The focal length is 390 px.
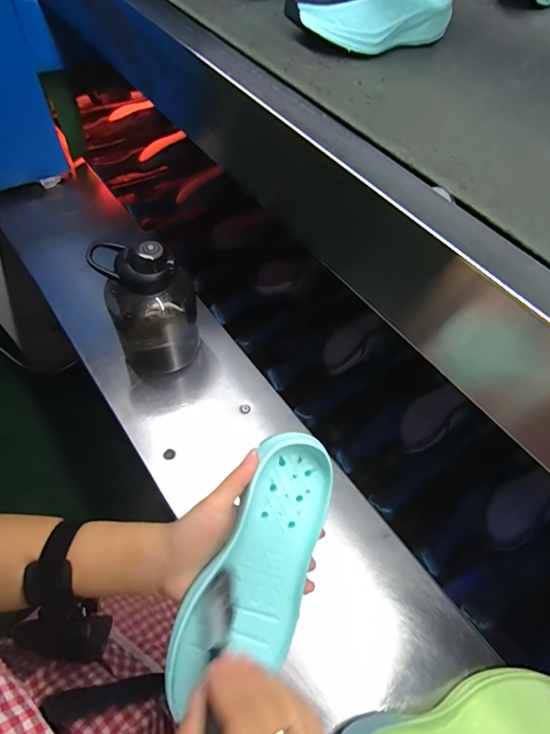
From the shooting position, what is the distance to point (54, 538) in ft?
1.03

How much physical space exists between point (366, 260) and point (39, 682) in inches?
30.17

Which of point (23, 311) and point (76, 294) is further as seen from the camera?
point (23, 311)

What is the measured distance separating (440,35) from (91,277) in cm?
63.9

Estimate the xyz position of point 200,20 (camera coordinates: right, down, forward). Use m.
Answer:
(-0.085, -0.397, 0.454)

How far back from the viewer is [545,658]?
0.54m

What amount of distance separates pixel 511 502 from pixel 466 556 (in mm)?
109

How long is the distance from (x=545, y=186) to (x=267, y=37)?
1.089 ft

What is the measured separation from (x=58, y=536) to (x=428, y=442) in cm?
56.4

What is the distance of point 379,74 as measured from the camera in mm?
416

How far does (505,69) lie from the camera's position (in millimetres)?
460

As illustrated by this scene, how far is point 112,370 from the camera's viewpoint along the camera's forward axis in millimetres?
653

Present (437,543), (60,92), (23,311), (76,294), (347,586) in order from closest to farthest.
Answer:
(347,586) < (437,543) < (76,294) < (60,92) < (23,311)

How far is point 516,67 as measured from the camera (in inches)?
18.36

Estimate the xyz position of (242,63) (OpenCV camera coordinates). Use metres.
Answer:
(-0.032, -0.294, 0.383)

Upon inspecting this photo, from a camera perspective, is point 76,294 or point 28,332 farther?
point 28,332

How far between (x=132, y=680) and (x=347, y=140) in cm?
51.5

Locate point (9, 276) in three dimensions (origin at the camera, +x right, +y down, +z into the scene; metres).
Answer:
(-0.683, -0.231, 1.014)

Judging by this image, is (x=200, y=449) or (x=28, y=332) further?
(x=28, y=332)

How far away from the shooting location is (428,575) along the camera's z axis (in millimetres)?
543

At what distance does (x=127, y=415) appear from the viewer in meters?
0.62

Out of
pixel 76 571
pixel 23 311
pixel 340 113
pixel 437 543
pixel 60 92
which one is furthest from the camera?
pixel 23 311

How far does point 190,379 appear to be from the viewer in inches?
26.00
